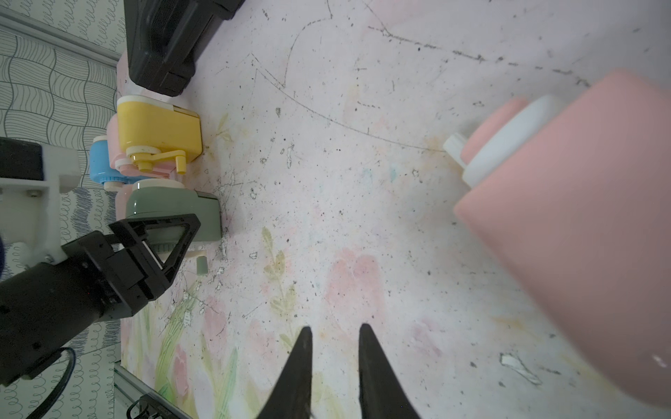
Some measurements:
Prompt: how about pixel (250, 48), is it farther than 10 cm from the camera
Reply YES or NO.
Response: YES

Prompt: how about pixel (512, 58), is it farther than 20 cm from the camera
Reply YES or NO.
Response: NO

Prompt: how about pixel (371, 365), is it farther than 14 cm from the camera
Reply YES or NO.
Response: NO

